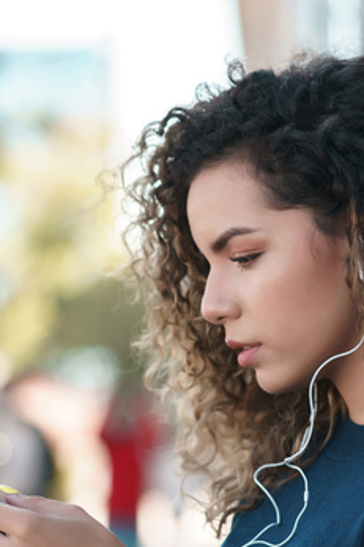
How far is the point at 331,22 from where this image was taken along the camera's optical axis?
39.4 feet

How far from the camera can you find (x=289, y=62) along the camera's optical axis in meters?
2.14

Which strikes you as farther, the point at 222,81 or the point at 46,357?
the point at 46,357

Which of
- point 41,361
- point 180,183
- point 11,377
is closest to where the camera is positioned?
point 180,183

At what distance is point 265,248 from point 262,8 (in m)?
15.4

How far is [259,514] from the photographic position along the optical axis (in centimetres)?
194

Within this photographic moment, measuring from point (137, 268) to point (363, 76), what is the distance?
66 centimetres

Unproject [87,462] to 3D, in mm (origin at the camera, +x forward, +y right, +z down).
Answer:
(24701, -1899, 3790)

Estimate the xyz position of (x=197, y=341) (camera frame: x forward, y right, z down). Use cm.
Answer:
(226, 3, 12)

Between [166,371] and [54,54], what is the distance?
21970 mm

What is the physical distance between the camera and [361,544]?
1499 millimetres

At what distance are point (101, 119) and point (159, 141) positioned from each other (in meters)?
22.7

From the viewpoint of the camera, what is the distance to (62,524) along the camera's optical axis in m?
1.47

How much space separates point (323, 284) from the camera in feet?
5.64

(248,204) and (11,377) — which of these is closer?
(248,204)

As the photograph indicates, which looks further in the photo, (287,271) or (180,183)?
(180,183)

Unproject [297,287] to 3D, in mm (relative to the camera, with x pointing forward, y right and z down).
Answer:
(1705, 159, 20)

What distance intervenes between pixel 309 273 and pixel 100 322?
30.6 m

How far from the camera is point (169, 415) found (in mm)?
2850

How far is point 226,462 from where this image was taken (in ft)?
7.41

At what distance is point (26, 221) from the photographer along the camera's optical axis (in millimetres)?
21901

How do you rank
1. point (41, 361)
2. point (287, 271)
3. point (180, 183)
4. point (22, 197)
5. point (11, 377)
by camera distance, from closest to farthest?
point (287, 271) < point (180, 183) < point (11, 377) < point (22, 197) < point (41, 361)

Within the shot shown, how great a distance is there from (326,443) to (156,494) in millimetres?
18355
